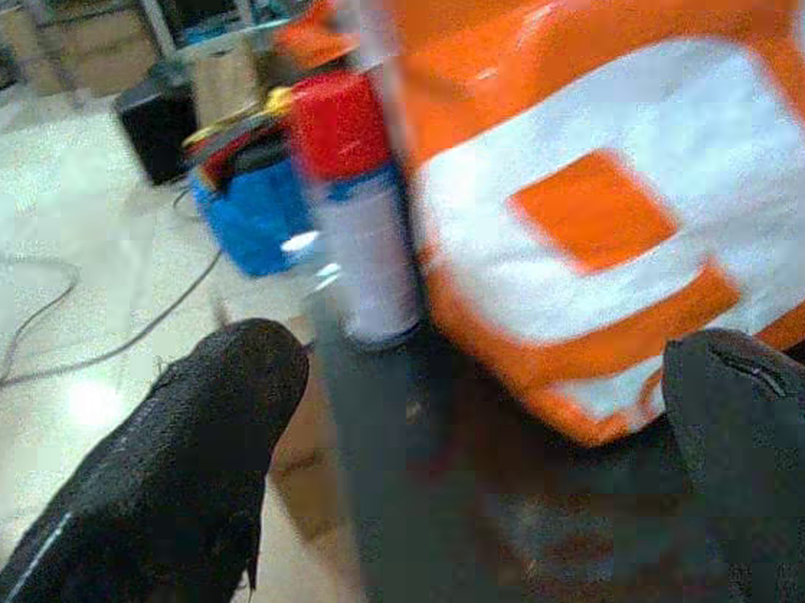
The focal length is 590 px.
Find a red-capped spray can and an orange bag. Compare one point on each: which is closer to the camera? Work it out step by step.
Red-capped spray can: at (340, 144), depth ≈ 33.0 cm
Orange bag: at (651, 144), depth ≈ 23.7 cm
Compare the depths: 23.7 < 33.0
Closer: orange bag
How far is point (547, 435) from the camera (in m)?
0.345
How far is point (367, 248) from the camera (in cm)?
37.5
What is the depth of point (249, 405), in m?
0.081
